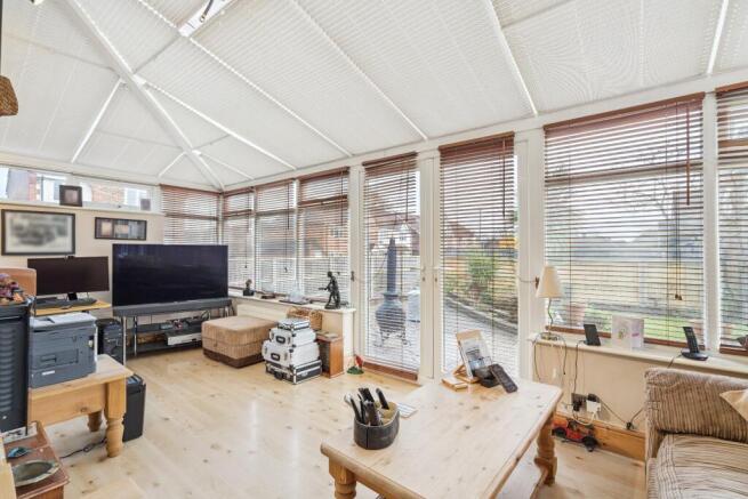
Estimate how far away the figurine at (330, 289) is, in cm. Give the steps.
Opposite edges: (327, 271), (336, 308)
Real size: about 39.7 cm
Apparent size = sqrt((336 - 327)^2 + (308 - 271)^2) = 38 px
Focal length: about 330 px
Distance = focal length * real size / apparent size = 330 * 39.7 / 38 = 344.8 cm
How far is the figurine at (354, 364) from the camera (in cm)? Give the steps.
Opposite edges: (355, 354), (355, 374)
Real size: about 20.4 cm
Apparent size = 374 - 354 = 20 px
Distance = focal length * real size / apparent size = 330 * 20.4 / 20 = 336.6 cm
